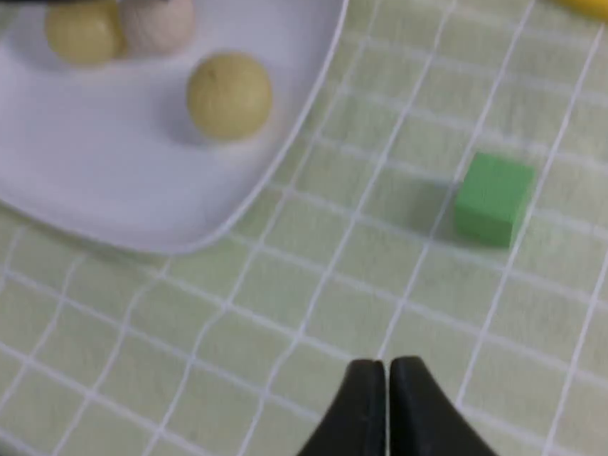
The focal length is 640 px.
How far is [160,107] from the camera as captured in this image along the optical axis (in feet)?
1.467

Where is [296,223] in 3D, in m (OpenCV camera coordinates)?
(-0.004, -0.003, 0.393)

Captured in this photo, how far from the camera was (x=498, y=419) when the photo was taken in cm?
31.9

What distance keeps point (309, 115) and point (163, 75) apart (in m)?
0.111

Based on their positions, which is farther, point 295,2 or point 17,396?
point 295,2

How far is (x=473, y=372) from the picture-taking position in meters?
0.332

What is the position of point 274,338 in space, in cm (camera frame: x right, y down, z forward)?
(-1.6, 6.3, 36.5)

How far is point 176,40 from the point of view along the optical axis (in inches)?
17.58

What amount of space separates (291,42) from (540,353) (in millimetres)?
257

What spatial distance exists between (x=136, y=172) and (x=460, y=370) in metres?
0.241

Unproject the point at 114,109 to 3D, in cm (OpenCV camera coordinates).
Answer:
(-12.8, -8.0, 45.5)

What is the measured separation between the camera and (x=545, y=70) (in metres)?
0.394

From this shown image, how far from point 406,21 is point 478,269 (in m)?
0.181

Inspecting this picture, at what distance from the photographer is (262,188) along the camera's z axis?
407mm

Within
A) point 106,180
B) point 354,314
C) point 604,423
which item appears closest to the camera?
point 604,423

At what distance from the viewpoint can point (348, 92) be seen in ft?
1.382

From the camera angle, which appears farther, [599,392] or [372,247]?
[372,247]

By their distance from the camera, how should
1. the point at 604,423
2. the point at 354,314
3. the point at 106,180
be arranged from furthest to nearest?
the point at 106,180 → the point at 354,314 → the point at 604,423

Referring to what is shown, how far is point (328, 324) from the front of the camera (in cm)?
36.2

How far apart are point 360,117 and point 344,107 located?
13 millimetres

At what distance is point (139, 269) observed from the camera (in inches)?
15.88

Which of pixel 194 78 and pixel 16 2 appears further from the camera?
pixel 16 2

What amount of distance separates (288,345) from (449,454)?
0.935 feet
